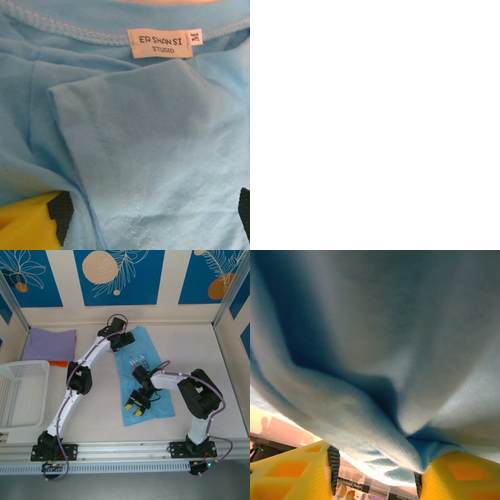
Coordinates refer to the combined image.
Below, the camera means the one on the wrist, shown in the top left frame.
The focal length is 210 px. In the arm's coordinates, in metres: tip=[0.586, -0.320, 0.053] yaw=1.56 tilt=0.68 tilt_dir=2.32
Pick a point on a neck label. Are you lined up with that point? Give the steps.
Neck label: pixel (163, 42)
Going straight down, the gripper lands at: (134, 188)
Gap right in the image ≈ 0.021 m
Gap up in the image ≈ 0.084 m
Image right, in the arm's axes = (cos(yaw), sin(yaw)) = (cos(1.56), sin(1.56)) = (0.011, 1.000)
Image up, in the arm's axes = (-sin(yaw), cos(yaw)) = (-1.000, 0.011)
Move = gap right × image right + gap up × image up = 0.021 × (0.011, 1.000) + 0.084 × (-1.000, 0.011) = (-0.084, 0.022) m
New position = tip + move = (0.586, -0.320) + (-0.084, 0.022) = (0.502, -0.298) m
Length of the move = √((-0.084)² + 0.022²) = 0.087 m
Lined up (within 0.02 m)? 0.087 ≥ 0.02, so no
